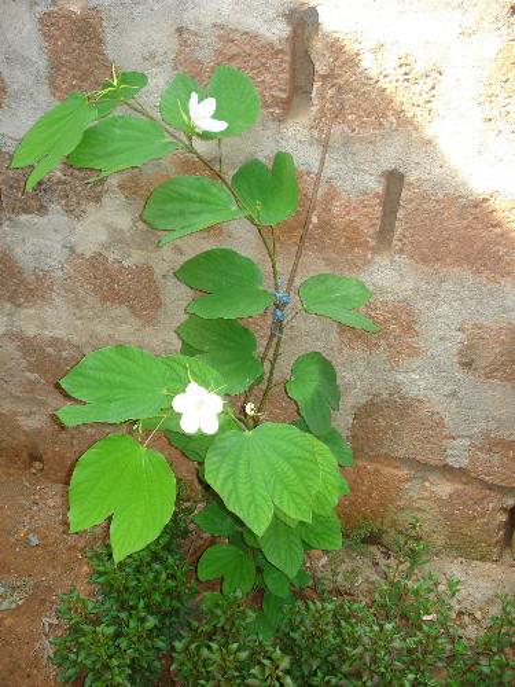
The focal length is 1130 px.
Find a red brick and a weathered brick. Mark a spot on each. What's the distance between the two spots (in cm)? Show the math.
Red brick: pixel (398, 430), depth ≈ 185.1 cm
Weathered brick: pixel (371, 87), depth ≈ 153.9 cm
Gap in the image plane ≈ 49.9 cm
Depth gap = 185.1 - 153.9 = 31.2 cm
Total distance = sqrt(gap in the image plane^2 + depth gap^2) = sqrt(49.9^2 + 31.2^2) = 58.9 cm
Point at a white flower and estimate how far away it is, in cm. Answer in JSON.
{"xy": [198, 410], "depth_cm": 130.7}
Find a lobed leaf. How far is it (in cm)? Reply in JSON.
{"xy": [122, 492], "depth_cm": 129.8}
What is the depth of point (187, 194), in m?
1.494
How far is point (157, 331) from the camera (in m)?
1.872
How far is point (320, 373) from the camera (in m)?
1.624
